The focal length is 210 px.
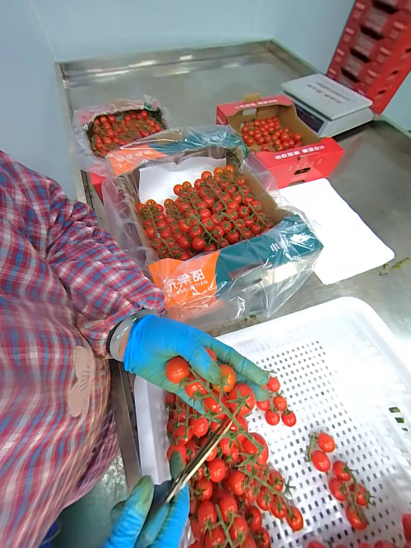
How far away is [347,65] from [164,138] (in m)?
1.66

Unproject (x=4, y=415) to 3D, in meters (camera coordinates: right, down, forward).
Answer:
(-0.116, 0.082, 0.122)

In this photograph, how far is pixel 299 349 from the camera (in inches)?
18.60

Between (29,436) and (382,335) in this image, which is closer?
(29,436)

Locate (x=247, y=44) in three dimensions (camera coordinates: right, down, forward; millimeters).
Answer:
(252, -1380, 1274)

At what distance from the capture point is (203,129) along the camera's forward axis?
51.0cm

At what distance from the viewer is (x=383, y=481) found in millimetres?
350

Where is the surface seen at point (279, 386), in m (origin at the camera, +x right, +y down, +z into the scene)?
(0.147, 0.223, 0.419)

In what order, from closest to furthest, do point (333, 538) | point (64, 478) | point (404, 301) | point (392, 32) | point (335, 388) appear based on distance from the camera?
point (64, 478) < point (333, 538) < point (335, 388) < point (404, 301) < point (392, 32)

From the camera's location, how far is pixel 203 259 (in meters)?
0.34

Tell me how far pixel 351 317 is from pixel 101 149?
0.83m

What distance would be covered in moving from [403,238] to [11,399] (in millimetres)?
902

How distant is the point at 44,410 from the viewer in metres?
0.15

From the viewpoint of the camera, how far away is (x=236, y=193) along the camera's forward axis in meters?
0.47

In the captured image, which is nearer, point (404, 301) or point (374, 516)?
point (374, 516)

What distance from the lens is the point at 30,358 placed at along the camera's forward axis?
0.477 ft

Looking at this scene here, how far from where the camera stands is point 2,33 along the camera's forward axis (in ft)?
2.55

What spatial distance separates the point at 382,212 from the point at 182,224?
27.22 inches

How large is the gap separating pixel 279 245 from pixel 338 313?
0.16 m

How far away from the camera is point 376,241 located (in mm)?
632

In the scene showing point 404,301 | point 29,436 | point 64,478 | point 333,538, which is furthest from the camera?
point 404,301

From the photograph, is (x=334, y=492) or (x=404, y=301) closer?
(x=334, y=492)

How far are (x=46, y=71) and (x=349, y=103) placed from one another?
1147 mm
